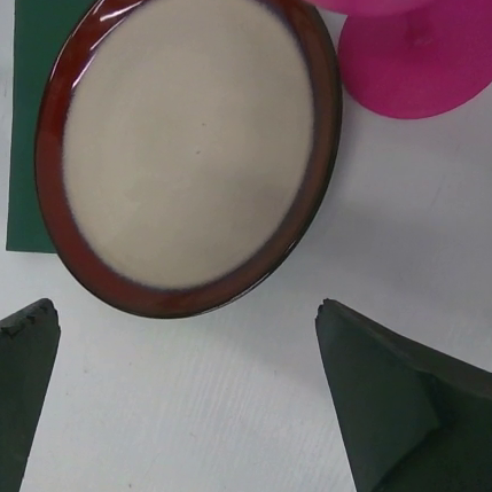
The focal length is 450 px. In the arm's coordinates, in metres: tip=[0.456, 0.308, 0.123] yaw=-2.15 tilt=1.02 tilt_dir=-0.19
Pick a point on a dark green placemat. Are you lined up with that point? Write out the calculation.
Dark green placemat: at (51, 6)
Going straight down, the gripper lands at: (291, 294)
Offset right in the image ≈ -0.178 m
Offset up in the image ≈ 0.204 m
Image right, in the arm's axes = (cos(yaw), sin(yaw)) = (cos(-2.15), sin(-2.15)) = (-0.547, -0.837)
Image up, in the arm's axes = (-sin(yaw), cos(yaw)) = (0.837, -0.547)
Move = offset right × image right + offset up × image up = -0.178 × (-0.547, -0.837) + 0.204 × (0.837, -0.547) = (0.268, 0.037) m
Target = tip + move = (0.456, 0.308) + (0.268, 0.037) = (0.724, 0.345) m
Length of the move = √(0.268² + 0.037²) = 0.271 m
Lined up (within 0.02 m)? 0.271 ≥ 0.02, so no
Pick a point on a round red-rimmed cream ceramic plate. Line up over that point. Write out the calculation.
Round red-rimmed cream ceramic plate: at (188, 126)
Going straight down, the gripper lands at: (291, 294)
Offset right in the image ≈ -0.055 m
Offset up in the image ≈ 0.093 m
Image right, in the arm's axes = (cos(yaw), sin(yaw)) = (cos(-2.15), sin(-2.15)) = (-0.547, -0.837)
Image up, in the arm's axes = (-sin(yaw), cos(yaw)) = (0.837, -0.547)
Move = offset right × image right + offset up × image up = -0.055 × (-0.547, -0.837) + 0.093 × (0.837, -0.547) = (0.108, -0.005) m
Target = tip + move = (0.456, 0.308) + (0.108, -0.005) = (0.564, 0.303) m
Length of the move = √(0.108² + (-0.005)²) = 0.108 m
Lined up before moving (within 0.02 m)? 0.108 ≥ 0.02, so no
